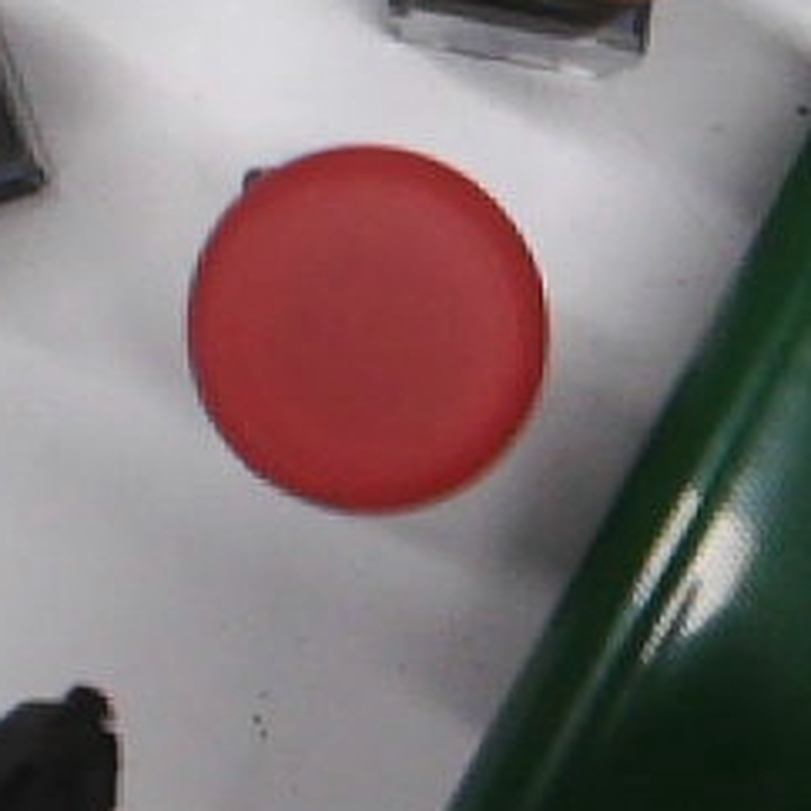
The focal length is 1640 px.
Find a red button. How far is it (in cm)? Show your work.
Pixel: (366, 293)
Endpoints: (366, 149), (366, 507)
Size in pixels = 507 - 149 = 358 px
True size: about 3.8 cm
Distance = focal length * true size / size in pixels = 1640 * 3.8 / 358 = 17.4 cm
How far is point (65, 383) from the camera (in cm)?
24.1
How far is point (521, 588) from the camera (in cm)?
25.1
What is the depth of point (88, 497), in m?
0.24
